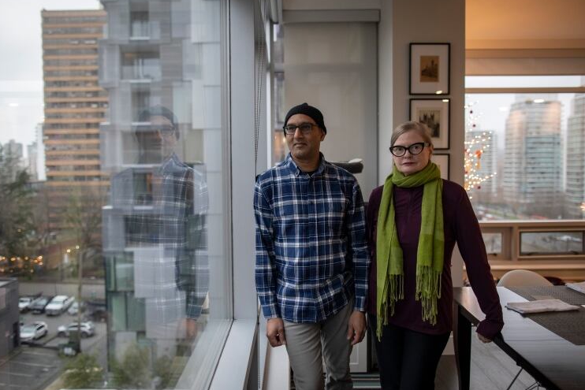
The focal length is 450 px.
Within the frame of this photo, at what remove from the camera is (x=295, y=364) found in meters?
1.72

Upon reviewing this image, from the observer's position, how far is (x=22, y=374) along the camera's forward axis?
440 mm

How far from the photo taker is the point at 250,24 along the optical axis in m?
1.85

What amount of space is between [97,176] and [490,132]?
604 centimetres

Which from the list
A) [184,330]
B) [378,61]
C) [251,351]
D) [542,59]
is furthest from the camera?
[542,59]

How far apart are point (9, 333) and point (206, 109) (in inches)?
46.1

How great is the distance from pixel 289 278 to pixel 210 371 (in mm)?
416

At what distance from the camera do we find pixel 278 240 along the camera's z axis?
1.68 meters

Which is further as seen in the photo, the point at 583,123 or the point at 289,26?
the point at 583,123

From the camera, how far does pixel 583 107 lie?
590 centimetres

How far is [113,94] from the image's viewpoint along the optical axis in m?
0.68

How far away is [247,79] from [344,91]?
224cm

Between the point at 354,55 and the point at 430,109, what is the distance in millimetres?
950

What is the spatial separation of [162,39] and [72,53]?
0.44 meters

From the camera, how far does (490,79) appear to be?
18.6 feet

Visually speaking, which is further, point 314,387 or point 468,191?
point 468,191

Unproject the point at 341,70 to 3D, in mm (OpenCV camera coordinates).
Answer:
(432, -1092, 3957)

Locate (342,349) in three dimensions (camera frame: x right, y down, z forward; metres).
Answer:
(0.20, 0.61, 1.77)

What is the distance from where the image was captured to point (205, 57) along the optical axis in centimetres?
153

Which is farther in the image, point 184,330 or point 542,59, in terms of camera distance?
point 542,59

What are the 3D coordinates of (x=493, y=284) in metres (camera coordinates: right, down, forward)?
(0.74, 0.33, 1.67)

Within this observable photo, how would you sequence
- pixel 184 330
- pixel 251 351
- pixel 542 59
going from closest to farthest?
pixel 184 330
pixel 251 351
pixel 542 59

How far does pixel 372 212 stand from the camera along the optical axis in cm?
186
